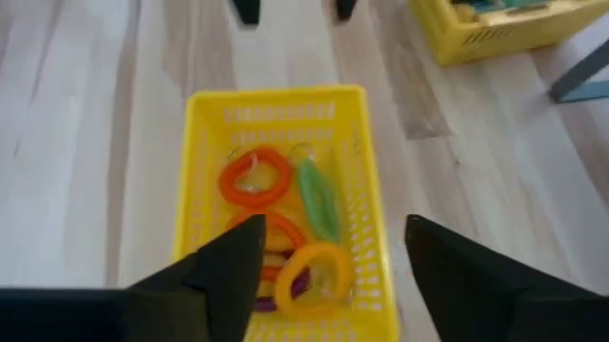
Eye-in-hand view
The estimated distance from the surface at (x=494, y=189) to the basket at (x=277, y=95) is 17.3 centimeters.
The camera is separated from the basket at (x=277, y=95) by 19.9 centimeters.
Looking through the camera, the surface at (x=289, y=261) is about 18.9 centimeters away.
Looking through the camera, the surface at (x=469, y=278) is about 6.9 centimeters away.
